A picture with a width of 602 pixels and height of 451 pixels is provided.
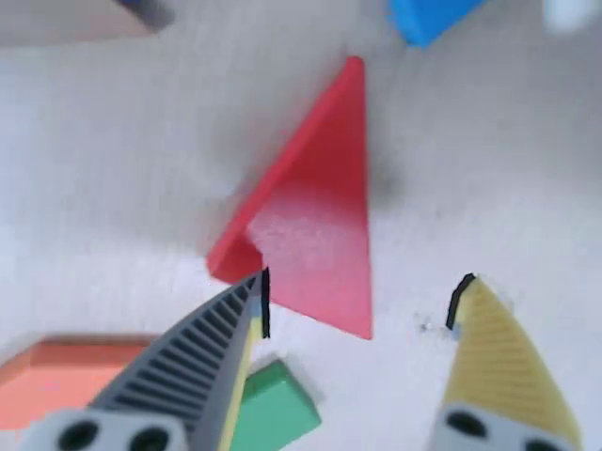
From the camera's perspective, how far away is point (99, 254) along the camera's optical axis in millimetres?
112

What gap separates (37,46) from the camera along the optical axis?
0.290 ft

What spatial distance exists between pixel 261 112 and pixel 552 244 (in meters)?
0.12

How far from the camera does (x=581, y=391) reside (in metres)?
0.22

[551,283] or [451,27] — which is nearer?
[451,27]

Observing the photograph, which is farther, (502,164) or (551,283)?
(551,283)

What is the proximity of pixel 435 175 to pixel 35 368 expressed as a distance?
125 millimetres

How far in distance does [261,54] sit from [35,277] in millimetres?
80

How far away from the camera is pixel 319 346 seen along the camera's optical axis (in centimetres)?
14.9

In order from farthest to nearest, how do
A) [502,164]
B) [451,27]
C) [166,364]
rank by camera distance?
[502,164] > [451,27] > [166,364]

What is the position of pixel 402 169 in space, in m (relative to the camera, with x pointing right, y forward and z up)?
(0.033, 0.125, 0.015)

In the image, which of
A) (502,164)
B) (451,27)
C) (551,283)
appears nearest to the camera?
(451,27)

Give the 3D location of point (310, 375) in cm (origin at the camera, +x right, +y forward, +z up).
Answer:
(0.7, 15.5, -5.6)

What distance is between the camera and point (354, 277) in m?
0.14

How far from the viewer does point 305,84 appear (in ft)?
0.35

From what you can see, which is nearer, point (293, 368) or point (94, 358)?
point (94, 358)

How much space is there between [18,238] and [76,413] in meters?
0.05

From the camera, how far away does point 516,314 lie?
0.17 meters

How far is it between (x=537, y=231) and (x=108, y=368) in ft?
0.48

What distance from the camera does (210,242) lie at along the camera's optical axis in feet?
0.39

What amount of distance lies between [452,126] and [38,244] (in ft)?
0.38

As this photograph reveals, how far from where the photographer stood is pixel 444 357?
0.17m

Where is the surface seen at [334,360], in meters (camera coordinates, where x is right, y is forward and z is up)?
(0.016, 0.155, -0.051)
